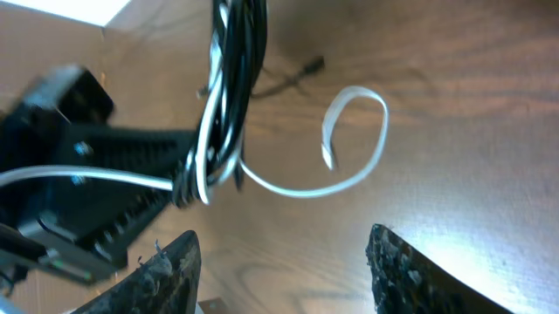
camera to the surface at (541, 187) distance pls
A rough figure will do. ~0.20 metres
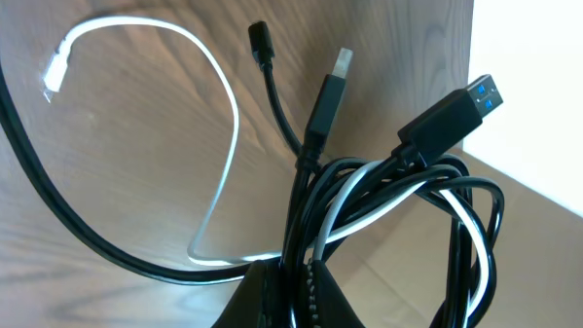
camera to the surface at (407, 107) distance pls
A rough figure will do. ~0.49 metres
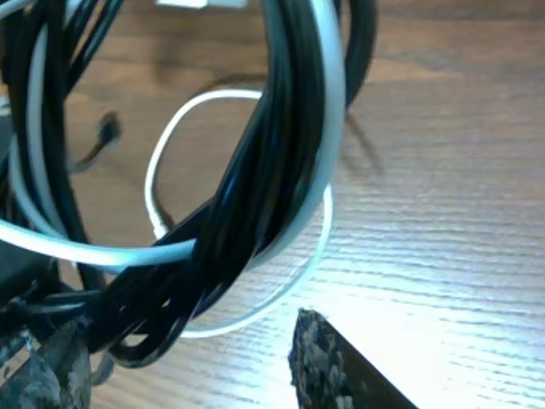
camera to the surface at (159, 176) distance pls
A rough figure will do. ~0.27 metres
